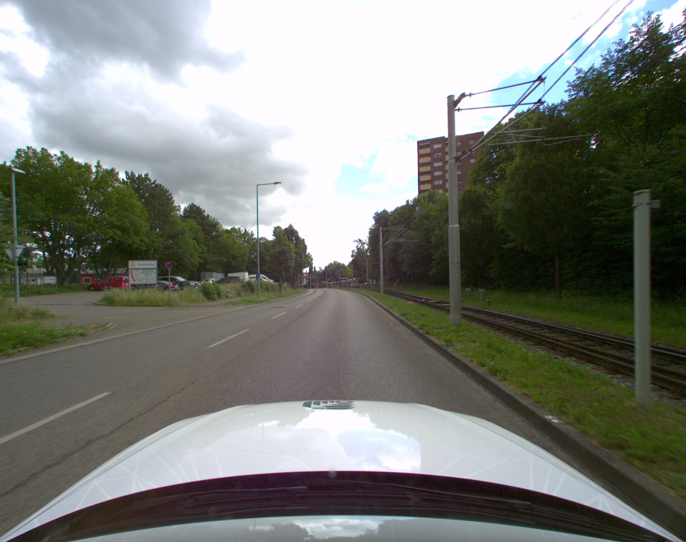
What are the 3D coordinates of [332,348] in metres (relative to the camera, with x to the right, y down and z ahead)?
(-0.27, 1.78, 7.13)

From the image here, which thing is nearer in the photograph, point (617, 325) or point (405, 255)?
point (617, 325)

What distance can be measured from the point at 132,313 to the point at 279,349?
1324 cm

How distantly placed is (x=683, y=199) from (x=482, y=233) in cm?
1478

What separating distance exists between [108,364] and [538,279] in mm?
29709

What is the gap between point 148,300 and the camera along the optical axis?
20.5 meters

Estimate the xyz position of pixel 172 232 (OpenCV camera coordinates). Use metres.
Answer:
(-23.50, -5.18, 41.48)

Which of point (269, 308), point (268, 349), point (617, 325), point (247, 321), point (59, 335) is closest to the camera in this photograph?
point (268, 349)

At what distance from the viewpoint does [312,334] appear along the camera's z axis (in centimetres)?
920

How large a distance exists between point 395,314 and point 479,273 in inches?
780

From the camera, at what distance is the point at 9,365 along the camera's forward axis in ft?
18.6

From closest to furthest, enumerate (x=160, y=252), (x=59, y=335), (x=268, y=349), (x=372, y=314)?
(x=268, y=349), (x=59, y=335), (x=372, y=314), (x=160, y=252)

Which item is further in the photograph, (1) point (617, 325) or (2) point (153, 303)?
(2) point (153, 303)

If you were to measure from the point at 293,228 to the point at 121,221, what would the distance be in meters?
23.6

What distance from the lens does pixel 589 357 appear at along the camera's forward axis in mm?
6492

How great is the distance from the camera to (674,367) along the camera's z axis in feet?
20.1

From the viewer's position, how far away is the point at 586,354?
6.66 m

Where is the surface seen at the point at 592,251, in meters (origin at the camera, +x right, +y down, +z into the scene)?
(16.13, -1.21, 21.35)

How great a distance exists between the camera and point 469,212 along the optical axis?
95.0 ft

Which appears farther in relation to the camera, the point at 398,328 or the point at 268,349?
the point at 398,328

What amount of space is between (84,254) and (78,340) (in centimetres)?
3542

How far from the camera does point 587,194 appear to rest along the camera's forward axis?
55.8 ft

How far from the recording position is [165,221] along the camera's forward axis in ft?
141
